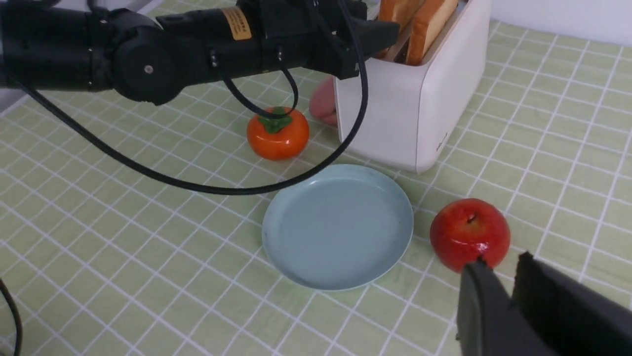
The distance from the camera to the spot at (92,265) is 60 centimetres.
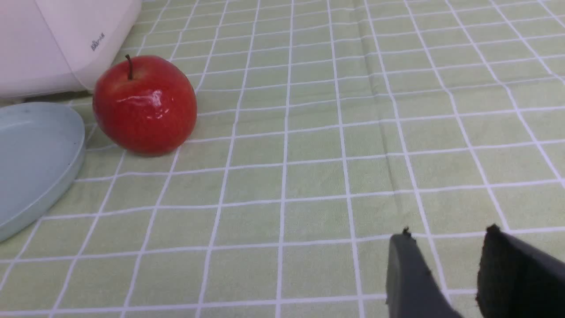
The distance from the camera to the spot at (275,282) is 25 centimetres.
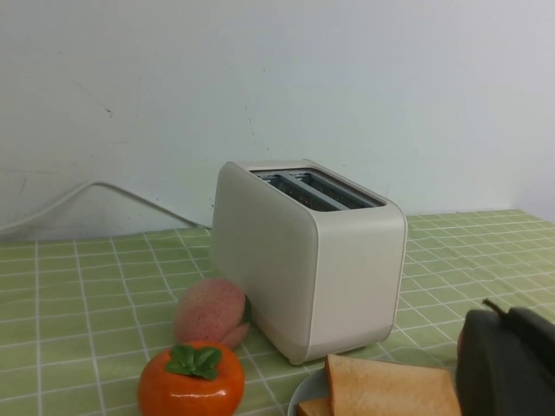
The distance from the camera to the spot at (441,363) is 56 centimetres.
